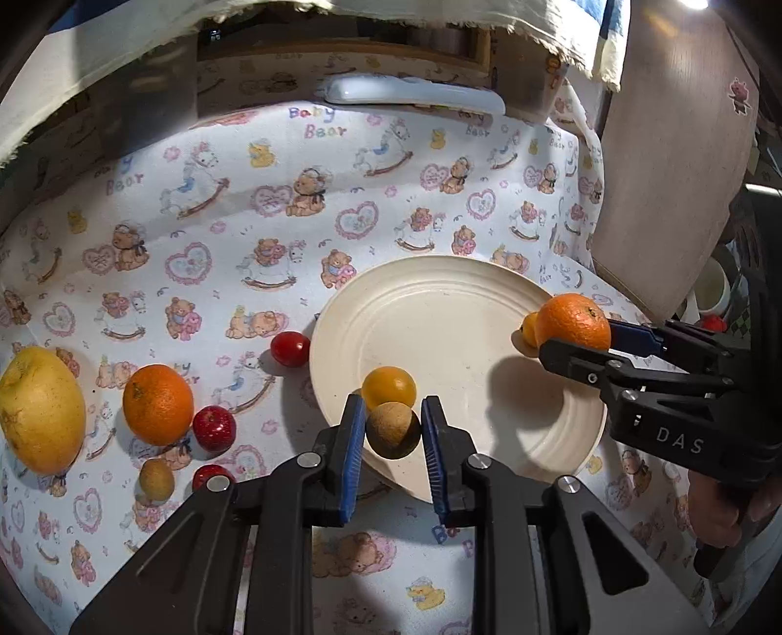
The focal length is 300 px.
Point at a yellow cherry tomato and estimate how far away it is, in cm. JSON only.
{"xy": [390, 387], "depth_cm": 15.4}
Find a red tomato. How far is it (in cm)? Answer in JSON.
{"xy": [290, 348], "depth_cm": 18.1}
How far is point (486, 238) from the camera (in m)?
0.295
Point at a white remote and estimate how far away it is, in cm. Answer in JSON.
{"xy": [411, 93], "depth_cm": 15.9}
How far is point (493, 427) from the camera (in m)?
0.165
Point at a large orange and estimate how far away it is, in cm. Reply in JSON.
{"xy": [572, 323], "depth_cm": 14.2}
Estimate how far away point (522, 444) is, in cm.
15.8
